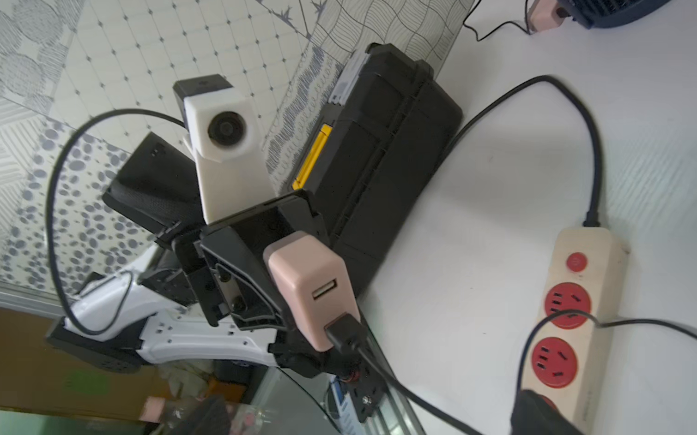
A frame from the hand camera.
From this vantage point, how far off is the pink plug adapter at <304, 278>, in mm? Number only. 136
please estimate depth for the spot at pixel <273, 86>
Give it in mm. Number only. 678
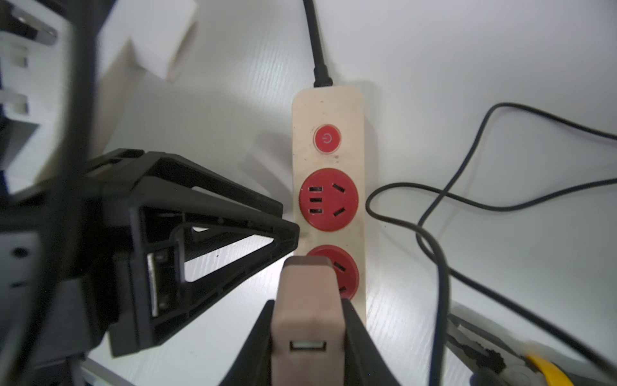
From this vantage point, how far off is the spot at pixel <562, 363>, in mm? Number only. 143
please estimate depth for the pliers at <494, 360>
Give it in mm. Number only. 134
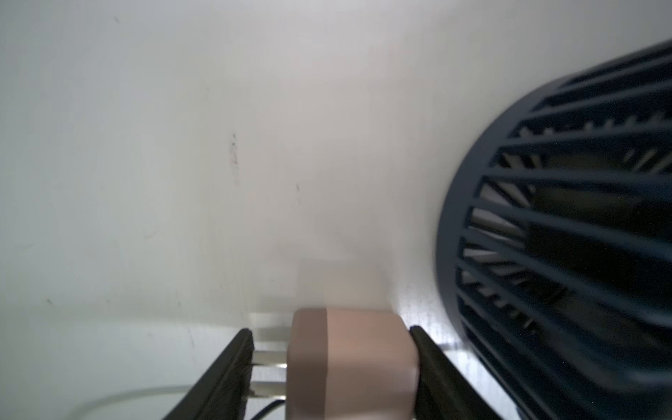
From this vantage point, how far off is the spot at pixel <485, 140>, in mm? Number only. 87
please estimate depth for the pink plug adapter at <362, 365>
Give it in mm. Number only. 73
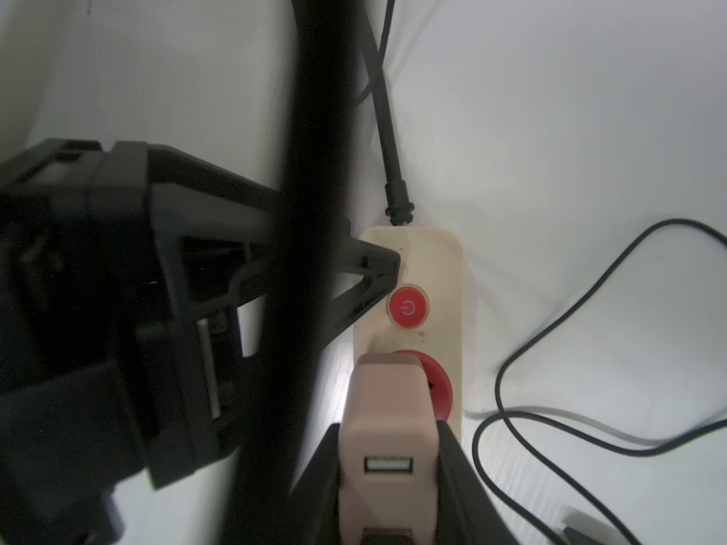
From this vantage point, how far off is the pale pink USB adapter at <387, 401>, in mm? Number only. 80
please estimate depth for the spot at pixel <526, 172>
Give it in mm. Number only. 137
